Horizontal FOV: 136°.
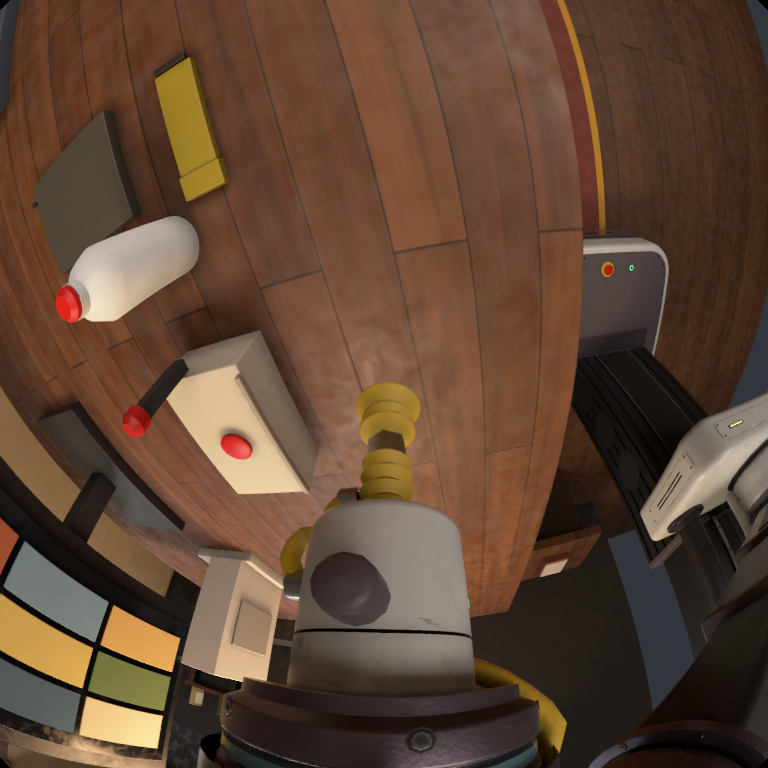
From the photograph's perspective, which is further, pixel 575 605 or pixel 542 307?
pixel 575 605

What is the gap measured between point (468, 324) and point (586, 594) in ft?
6.73

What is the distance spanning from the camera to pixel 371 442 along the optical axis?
0.346ft

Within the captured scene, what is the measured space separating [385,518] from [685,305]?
175.9 cm

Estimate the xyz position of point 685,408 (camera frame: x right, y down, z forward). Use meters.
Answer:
(0.853, 0.069, 0.629)

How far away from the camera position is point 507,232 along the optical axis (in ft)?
0.98

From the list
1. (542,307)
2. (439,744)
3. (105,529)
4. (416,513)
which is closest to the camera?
(439,744)

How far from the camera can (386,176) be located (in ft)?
0.90

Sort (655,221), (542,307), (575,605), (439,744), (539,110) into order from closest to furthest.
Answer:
(439,744) < (539,110) < (542,307) < (655,221) < (575,605)

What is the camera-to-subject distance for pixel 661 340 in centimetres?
113.9

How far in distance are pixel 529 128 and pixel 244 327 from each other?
15.69 inches

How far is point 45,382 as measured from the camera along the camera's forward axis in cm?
44.4

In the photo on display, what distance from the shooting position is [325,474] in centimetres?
53.8

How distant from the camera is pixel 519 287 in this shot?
33.6cm

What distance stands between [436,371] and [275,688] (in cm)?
38.9

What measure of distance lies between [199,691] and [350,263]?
261.2 cm

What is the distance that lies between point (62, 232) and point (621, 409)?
121.8 cm

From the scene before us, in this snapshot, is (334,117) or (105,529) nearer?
(334,117)

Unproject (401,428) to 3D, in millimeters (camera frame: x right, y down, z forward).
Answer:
(6, 15, 109)

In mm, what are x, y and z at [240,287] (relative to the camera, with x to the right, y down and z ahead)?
(-169, -114, 344)

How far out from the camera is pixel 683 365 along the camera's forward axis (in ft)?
3.97

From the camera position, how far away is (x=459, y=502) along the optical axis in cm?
58.1

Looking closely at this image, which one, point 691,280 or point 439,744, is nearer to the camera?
point 439,744
